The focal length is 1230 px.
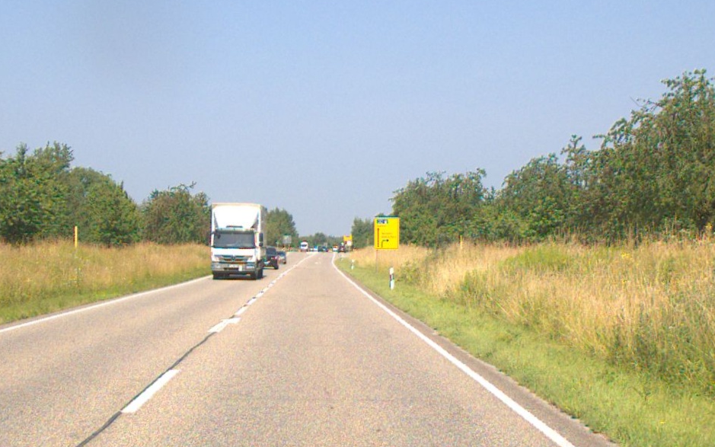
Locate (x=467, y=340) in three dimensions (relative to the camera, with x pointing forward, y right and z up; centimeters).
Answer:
(2083, 186, -189)

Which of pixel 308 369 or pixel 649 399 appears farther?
pixel 308 369

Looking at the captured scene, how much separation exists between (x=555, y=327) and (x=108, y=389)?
11416 millimetres

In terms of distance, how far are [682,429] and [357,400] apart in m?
3.71

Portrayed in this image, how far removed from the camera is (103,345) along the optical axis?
1925 centimetres

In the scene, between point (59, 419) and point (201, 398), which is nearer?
point (59, 419)

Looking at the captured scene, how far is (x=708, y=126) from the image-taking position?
39934mm

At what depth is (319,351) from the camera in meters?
18.5

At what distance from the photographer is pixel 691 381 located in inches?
581

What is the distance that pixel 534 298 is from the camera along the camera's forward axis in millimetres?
25139

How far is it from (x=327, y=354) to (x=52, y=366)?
4298 millimetres

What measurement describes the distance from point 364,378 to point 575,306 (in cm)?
779

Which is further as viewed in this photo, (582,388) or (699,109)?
(699,109)

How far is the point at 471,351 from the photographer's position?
19.0 m

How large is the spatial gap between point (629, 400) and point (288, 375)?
4.52 meters

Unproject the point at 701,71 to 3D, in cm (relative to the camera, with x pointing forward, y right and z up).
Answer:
(4133, 1147, 482)

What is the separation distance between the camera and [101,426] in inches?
421

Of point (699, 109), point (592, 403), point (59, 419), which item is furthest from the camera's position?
point (699, 109)

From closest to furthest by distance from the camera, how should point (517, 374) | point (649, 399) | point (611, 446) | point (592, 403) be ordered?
point (611, 446) < point (592, 403) < point (649, 399) < point (517, 374)

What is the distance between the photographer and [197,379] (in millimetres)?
14435

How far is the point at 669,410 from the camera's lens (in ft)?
38.4

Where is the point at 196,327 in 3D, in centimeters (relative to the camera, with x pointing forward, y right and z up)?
(2384, -315, -194)

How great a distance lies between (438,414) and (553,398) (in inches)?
73.2
